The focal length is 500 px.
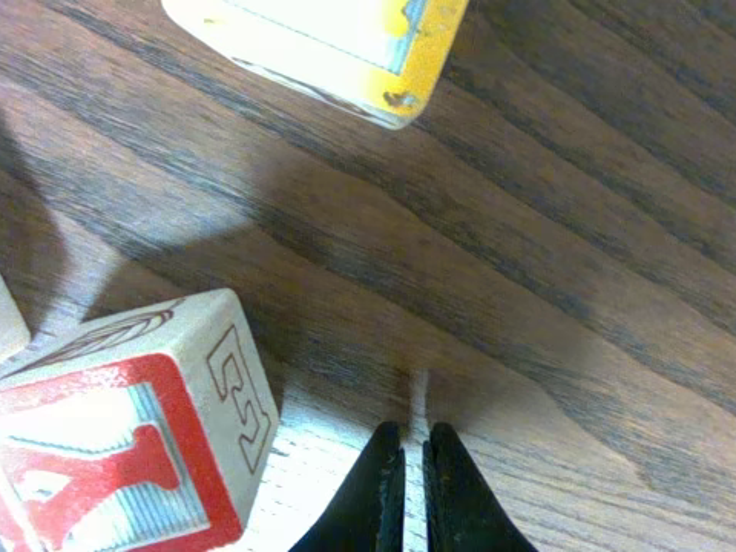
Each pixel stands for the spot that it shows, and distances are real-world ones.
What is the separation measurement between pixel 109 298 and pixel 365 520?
0.059 meters

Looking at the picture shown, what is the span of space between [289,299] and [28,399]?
1.59 inches

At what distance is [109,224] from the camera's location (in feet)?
0.288

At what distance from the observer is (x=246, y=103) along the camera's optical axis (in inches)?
3.26

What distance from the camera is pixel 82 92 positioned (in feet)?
0.271

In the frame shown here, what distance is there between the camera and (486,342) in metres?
0.093

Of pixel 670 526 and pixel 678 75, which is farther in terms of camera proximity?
pixel 670 526

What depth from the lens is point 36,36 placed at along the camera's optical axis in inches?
3.18

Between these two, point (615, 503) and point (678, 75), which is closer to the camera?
point (678, 75)

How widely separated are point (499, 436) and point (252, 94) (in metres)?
0.078

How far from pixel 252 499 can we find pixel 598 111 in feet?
0.275

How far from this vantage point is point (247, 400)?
82 millimetres

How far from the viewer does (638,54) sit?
0.081m

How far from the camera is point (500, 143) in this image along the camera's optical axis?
0.277ft

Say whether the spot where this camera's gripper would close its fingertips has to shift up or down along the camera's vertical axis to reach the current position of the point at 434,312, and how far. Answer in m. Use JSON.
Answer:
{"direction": "up", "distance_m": 0.027}

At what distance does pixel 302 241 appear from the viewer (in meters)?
0.089

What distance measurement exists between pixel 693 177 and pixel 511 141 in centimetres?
3.5

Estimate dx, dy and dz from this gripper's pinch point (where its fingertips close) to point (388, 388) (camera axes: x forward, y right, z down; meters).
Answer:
(0.001, -0.003, -0.012)

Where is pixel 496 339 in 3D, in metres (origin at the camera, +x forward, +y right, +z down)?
(0.093, 0.024, 0.012)

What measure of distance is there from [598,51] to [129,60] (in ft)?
0.251

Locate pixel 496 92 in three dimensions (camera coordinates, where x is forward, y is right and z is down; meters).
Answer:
(0.082, 0.022, -0.031)

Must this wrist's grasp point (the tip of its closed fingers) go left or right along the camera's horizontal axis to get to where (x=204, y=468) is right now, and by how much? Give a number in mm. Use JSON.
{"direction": "left", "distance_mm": 28}

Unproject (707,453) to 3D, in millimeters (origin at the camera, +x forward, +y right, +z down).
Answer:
(99, 72, 38)

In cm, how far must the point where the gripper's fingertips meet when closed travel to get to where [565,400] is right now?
3.3
